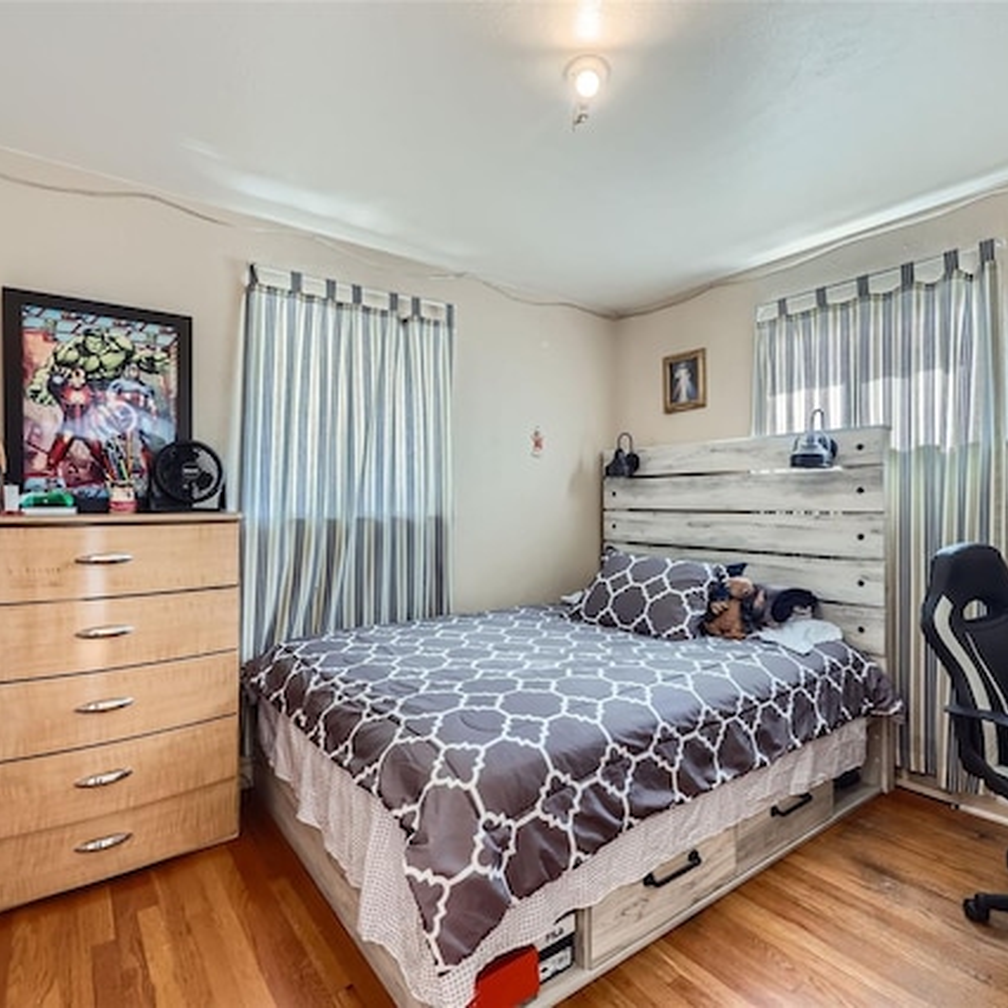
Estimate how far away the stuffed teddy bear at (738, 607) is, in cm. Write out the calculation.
Edges: (734, 576), (734, 640)
Actual size ~ 27.0 cm
Size in pixels = 640 - 576 = 64 px
Focal length ~ 620 px
Distance = focal length * actual size / size in pixels = 620 * 27.0 / 64 = 261.6 cm
